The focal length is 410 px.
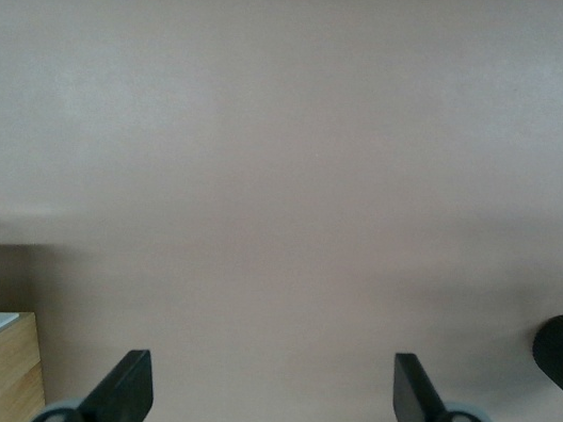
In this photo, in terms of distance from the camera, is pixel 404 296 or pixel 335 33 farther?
pixel 404 296

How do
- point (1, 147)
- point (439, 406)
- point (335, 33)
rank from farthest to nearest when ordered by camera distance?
point (1, 147)
point (335, 33)
point (439, 406)

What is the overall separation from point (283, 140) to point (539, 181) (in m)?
0.341

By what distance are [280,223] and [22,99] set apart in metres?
0.368

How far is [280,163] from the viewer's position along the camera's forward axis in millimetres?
539

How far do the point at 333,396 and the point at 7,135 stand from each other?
1.861 ft

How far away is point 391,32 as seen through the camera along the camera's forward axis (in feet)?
1.651

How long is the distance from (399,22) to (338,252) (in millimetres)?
301

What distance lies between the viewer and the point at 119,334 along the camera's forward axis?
0.592 meters

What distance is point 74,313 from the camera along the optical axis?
591 mm

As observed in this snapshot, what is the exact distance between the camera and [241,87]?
1.725 ft

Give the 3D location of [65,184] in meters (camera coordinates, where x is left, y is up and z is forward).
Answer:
(0.286, 0.035, 0.561)

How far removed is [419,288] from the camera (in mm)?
556

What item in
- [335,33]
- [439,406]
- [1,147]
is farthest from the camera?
[1,147]

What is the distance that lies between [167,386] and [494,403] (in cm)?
47.4

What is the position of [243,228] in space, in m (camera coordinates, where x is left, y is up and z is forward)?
(0.050, -0.023, 0.556)

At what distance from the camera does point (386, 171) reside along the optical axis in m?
0.532

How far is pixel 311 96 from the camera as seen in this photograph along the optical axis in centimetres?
52.2

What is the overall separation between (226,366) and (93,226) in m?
0.267

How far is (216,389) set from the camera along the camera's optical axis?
1.963 ft

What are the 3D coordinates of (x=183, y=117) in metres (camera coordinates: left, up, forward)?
(0.124, 0.120, 0.537)

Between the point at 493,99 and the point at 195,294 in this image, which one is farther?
the point at 195,294
